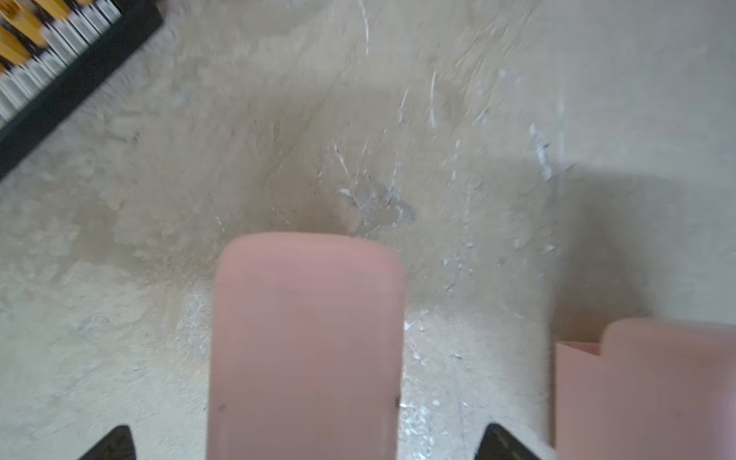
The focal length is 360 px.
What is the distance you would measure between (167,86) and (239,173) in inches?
2.23

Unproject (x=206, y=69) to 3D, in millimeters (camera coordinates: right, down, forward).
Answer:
(-82, -76, 172)

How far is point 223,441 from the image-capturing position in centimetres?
8.5

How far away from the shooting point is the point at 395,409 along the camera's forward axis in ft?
0.309

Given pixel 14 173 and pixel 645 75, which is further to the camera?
pixel 645 75

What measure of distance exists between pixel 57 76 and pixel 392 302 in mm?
178

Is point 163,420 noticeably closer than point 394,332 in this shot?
No

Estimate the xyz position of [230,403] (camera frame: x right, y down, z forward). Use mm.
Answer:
(-36, 42, 86)

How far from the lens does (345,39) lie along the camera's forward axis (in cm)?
18.3

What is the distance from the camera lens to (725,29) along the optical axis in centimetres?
20.8

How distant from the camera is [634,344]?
0.134 m

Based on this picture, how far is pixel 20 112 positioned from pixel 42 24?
41 millimetres

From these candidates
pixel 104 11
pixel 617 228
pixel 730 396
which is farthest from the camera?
pixel 617 228

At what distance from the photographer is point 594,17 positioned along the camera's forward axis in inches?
7.91

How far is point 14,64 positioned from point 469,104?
0.719 ft

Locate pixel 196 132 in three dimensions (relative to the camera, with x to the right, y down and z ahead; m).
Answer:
(-0.086, -0.046, 0.168)

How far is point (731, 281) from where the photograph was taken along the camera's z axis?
19.4cm

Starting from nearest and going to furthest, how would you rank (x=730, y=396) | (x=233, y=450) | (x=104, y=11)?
(x=233, y=450), (x=730, y=396), (x=104, y=11)

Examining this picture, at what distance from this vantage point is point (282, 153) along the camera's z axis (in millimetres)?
173

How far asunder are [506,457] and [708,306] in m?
0.164

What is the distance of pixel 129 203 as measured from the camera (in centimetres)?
16.0

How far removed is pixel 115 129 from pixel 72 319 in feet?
0.299
